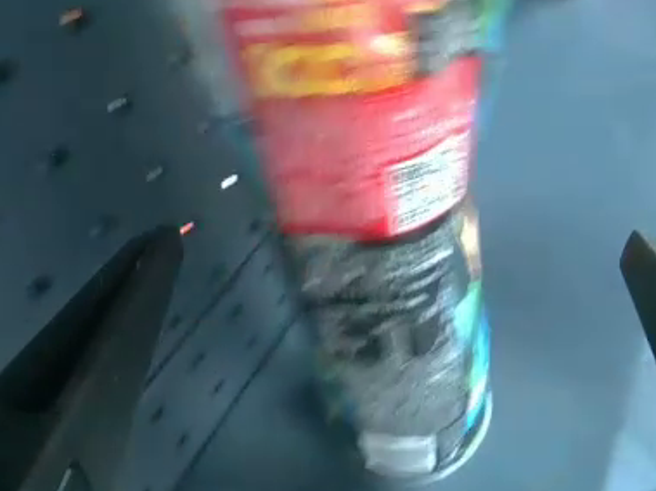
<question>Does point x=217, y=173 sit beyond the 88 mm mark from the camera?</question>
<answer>yep</answer>
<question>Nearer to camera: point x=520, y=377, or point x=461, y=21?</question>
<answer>point x=461, y=21</answer>
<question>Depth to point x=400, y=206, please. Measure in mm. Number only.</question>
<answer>137</answer>
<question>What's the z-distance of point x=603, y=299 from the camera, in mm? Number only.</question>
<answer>263</answer>
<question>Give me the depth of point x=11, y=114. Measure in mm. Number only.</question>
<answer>135</answer>
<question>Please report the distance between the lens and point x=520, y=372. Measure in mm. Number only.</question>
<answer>243</answer>
